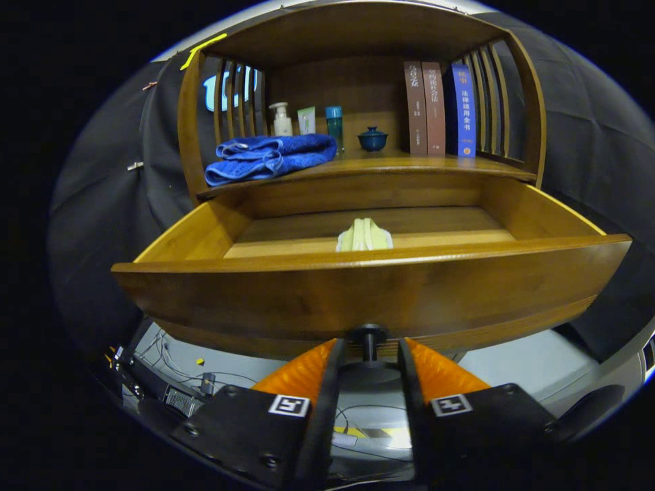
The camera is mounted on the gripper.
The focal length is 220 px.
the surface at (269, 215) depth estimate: 43.7 centimetres
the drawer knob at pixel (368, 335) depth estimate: 12.9 centimetres
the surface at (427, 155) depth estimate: 37.1 centimetres
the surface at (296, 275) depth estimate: 11.6 centimetres
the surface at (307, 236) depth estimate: 35.7 centimetres
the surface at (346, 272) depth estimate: 11.0 centimetres
